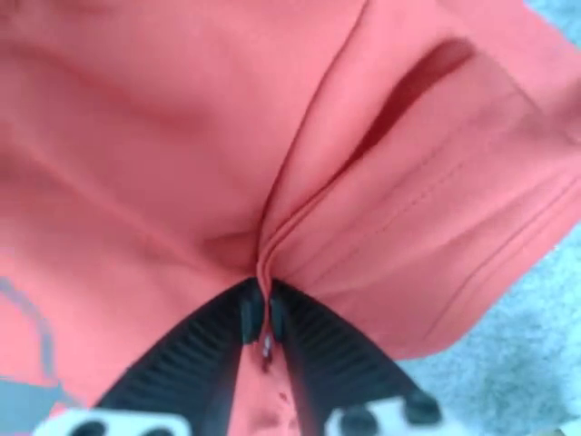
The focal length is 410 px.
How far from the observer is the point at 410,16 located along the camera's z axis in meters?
0.099

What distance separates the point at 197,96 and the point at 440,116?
6.5 cm

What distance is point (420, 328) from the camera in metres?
0.143

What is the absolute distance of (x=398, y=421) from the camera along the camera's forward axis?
7.1 centimetres

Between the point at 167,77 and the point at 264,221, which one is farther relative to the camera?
the point at 264,221

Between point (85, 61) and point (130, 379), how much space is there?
0.245 feet

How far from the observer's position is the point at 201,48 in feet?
0.323

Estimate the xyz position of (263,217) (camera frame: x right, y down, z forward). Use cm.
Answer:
(-0.8, -0.1, 12.4)

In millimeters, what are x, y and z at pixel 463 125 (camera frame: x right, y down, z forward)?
(48, -26, 113)

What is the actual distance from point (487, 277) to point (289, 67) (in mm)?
91

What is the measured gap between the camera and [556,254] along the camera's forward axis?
151 mm

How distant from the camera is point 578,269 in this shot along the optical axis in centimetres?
15.6

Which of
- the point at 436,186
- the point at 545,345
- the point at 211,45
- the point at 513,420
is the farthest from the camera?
the point at 513,420

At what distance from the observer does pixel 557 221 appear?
4.91 inches

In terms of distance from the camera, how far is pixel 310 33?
0.325 ft

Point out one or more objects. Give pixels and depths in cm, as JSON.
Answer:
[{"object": "red shirt", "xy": [182, 137], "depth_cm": 11.0}]

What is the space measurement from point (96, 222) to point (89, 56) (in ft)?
0.152

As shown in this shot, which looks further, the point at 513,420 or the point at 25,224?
the point at 513,420
